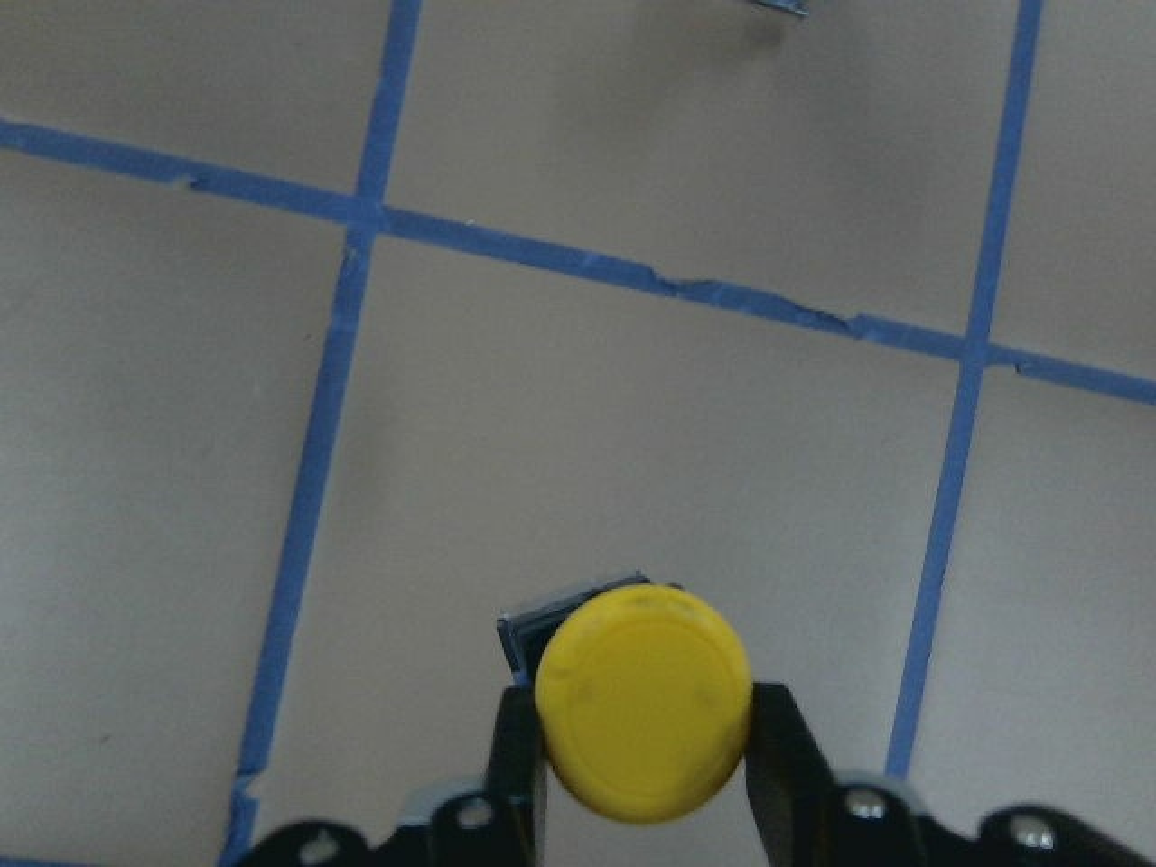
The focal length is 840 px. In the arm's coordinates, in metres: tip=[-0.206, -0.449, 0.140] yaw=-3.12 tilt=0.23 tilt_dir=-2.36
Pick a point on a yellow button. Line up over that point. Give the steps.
Yellow button: pixel (643, 701)
Going straight down, the gripper lands at: (643, 735)
Offset right in the image ≈ -0.003 m
Offset up in the image ≈ 0.011 m
Image right, in the arm's axes = (cos(yaw), sin(yaw)) = (cos(-3.12), sin(-3.12)) = (-1.000, -0.022)
Image up, in the arm's axes = (-sin(yaw), cos(yaw)) = (0.022, -1.000)
Move = offset right × image right + offset up × image up = -0.003 × (-1.000, -0.022) + 0.011 × (0.022, -1.000) = (0.003, -0.011) m
New position = tip + move = (-0.206, -0.449) + (0.003, -0.011) = (-0.203, -0.460) m
Length of the move = √(0.003² + (-0.011)²) = 0.011 m
Lined up to begin with (within 0.02 m)? 0.011 < 0.02, so yes
